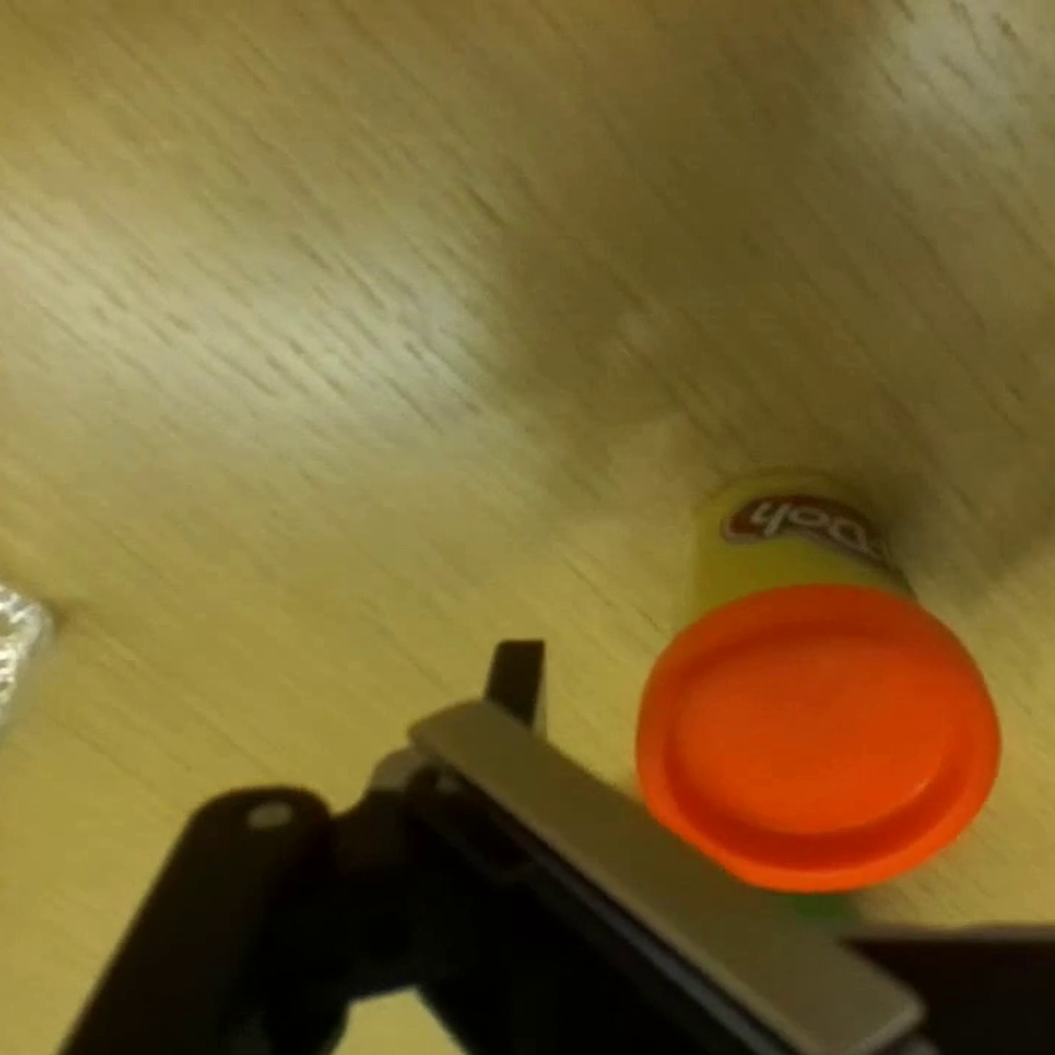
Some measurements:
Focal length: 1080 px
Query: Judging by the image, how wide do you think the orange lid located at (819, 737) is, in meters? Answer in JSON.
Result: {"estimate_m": 0.050}
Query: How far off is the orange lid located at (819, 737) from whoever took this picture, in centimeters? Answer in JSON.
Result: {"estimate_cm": 15.3}
